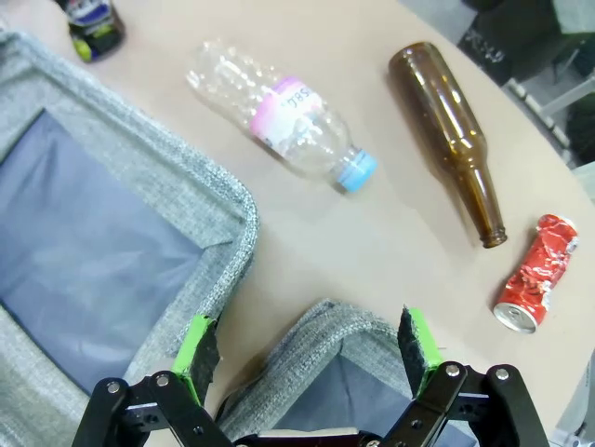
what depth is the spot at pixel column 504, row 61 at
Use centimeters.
Roughly 77 cm.
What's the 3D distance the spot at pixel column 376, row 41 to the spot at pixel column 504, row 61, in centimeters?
Approximately 76 cm.
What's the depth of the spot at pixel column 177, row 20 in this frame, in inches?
11 in or so.
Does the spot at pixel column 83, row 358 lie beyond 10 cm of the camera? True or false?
true
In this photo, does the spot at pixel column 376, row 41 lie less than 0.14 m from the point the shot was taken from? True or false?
false
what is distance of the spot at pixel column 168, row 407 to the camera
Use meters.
0.08 m.
